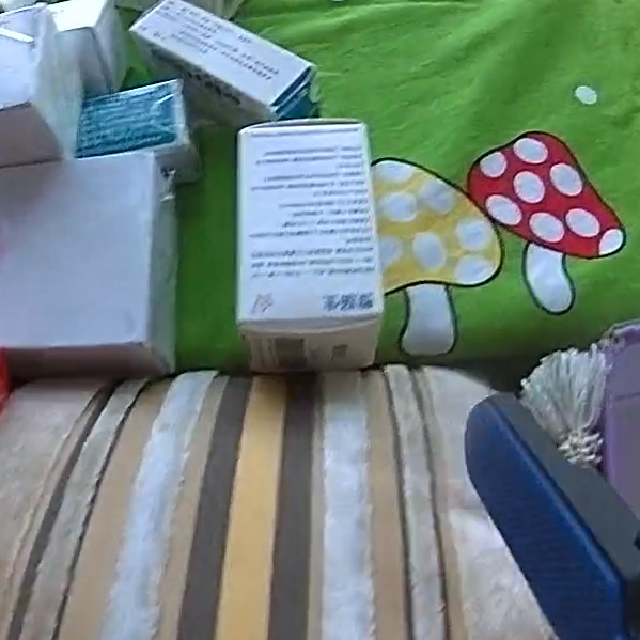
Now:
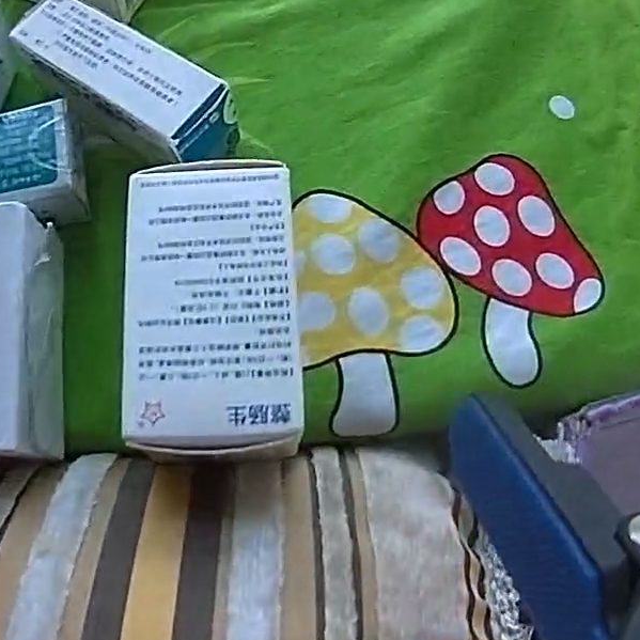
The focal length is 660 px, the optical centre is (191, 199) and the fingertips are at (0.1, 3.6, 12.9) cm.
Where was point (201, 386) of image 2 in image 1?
[302, 281]
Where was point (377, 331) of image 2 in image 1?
[437, 267]
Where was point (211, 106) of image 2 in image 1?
[301, 83]
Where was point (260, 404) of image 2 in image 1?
[349, 293]
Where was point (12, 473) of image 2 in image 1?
[130, 378]
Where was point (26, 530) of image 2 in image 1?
[147, 413]
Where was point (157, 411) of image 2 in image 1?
[267, 300]
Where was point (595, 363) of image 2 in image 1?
[619, 297]
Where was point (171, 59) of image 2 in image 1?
[268, 47]
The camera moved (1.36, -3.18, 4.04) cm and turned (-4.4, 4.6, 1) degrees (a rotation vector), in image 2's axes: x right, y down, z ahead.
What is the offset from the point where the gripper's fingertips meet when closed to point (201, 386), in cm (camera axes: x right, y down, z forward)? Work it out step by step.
Same point in image 1: (302, 281)
Lens distortion: small
Without the rotation = (302, 281) rotated by (4.4, -4.6, -1) degrees = (249, 228)
Shift in y = 228 - 386 = -158 px
Pixels from centre = 228 - 199 = 29 px
Depth = (focal length * move down - pixels from centre * move ahead) / shift = (660 * (-3.18) - 29 * 4.04) / (-158) = (-2098.8 - 117.16) / (-158) = -2215.96 / (-158) = 14.0 cm
Right of the camera = (x - centre x) * depth / focal length = (201 - 191) * 14.0 / 660 = 0.2 cm
Down from the camera = (y - centre y) * depth / focal length = (386 - 199) * 14.0 / 660 = 4.0 cm
Offset = (right, down, depth) - fingertips = (0.2, 4.0, 14.0) - (0.1, 3.6, 12.9) = (0.1, 0.4, 1.1) cm
Would the fingertips close on that exact spot? maybe
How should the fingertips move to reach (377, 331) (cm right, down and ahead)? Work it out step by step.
Same point in image 1: (437, 267)
Lens distortion: significant, but it mostly cancels in the depth
Without the rotation = (437, 267) rotated by (4.4, -4.6, -1) degrees = (378, 211)
Shift in y = 211 - 331 = -120 px
Pixels from centre = 211 - 199 = 12 px
Depth = (focal length * move down - pixels from centre * move ahead) / shift = (660 * (-3.18) - 12 * 4.04) / (-120) = (-2098.8 - 48.48) / (-120) = -2147.28 / (-120) = 17.9 cm
Right of the camera ≈ 5.3 cm
Down from the camera ≈ 3.7 cm
Offset = (right, down, depth) - fingertips = (5.3, 3.7, 17.9) - (0.1, 3.6, 12.9) = (5.2, 0.1, 5.0) cm
Would the fingertips close on that exact spot? no
